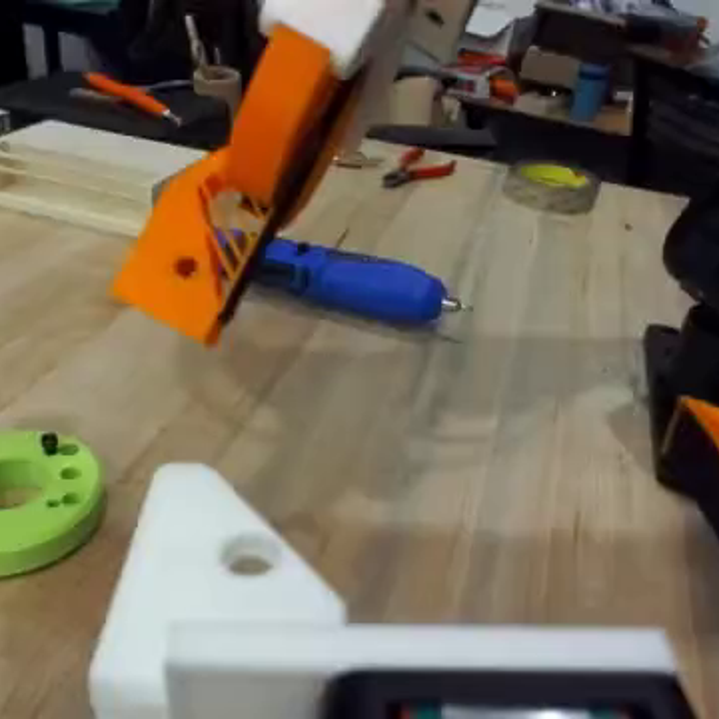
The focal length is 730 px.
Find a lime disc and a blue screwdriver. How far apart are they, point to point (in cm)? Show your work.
Lime disc: pixel (6, 498), depth ≈ 37.1 cm
Blue screwdriver: pixel (356, 280), depth ≈ 54.7 cm
Gap in the image plane ≈ 22.5 cm
Depth gap = 54.7 - 37.1 = 17.6 cm
Straight-line distance = √(gap in the image plane² + depth gap²) = √(22.5² + 17.6²) = 28.6 cm
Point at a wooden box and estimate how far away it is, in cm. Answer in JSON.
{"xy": [76, 170], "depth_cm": 66.4}
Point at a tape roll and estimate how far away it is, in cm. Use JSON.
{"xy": [556, 184], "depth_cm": 81.0}
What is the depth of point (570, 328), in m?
0.586
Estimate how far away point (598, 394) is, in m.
0.512
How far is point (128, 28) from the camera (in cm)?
165.6
